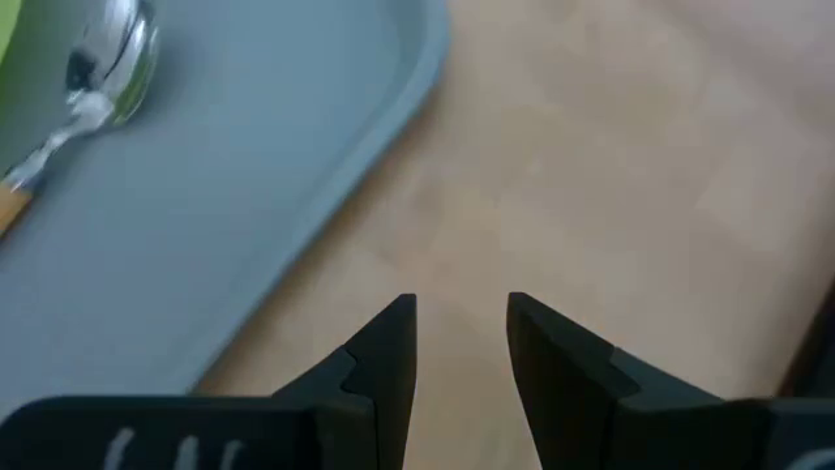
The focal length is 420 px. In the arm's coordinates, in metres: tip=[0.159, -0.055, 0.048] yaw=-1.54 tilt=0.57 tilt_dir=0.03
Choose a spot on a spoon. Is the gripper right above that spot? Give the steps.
Spoon: pixel (106, 92)
Where the gripper would land: (445, 315)
Gap right in the image ≈ -0.146 m
Gap up in the image ≈ 0.095 m
Image right, in the arm's axes = (cos(yaw), sin(yaw)) = (cos(-1.54), sin(-1.54)) = (0.031, -1.000)
Image up, in the arm's axes = (-sin(yaw), cos(yaw)) = (1.000, 0.031)
Move = gap right × image right + gap up × image up = -0.146 × (0.031, -1.000) + 0.095 × (1.000, 0.031) = (0.090, 0.149) m
Goal = tip + move = (0.159, -0.055) + (0.090, 0.149) = (0.249, 0.094) m
Length of the move = √(0.090² + 0.149²) = 0.174 m
Lined up (within 0.02 m)? 0.174 ≥ 0.02, so no
